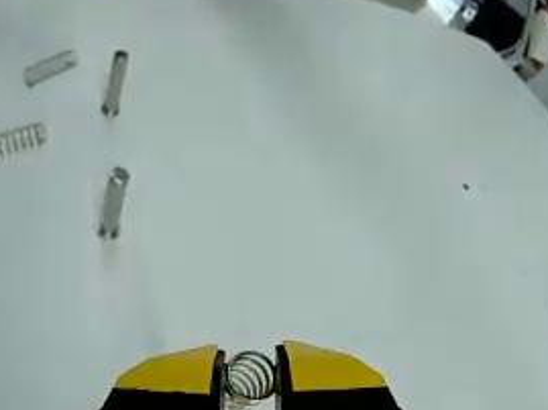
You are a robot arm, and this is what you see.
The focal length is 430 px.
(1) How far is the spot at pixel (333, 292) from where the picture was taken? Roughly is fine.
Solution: 32 cm
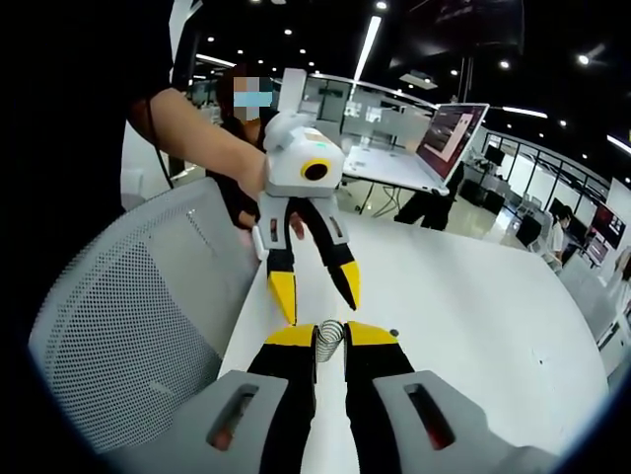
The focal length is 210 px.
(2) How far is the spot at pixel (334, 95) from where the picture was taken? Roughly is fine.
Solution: 454 cm
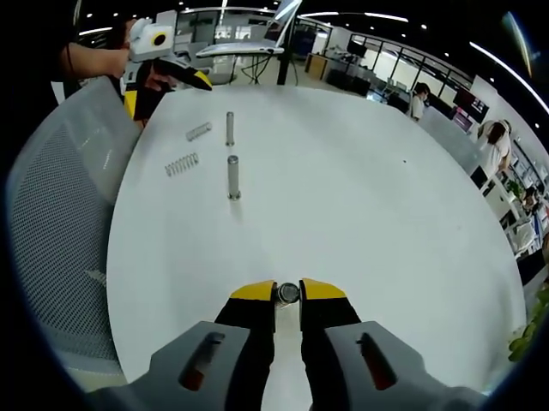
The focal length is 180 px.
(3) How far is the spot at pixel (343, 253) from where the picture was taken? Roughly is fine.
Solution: 19 cm
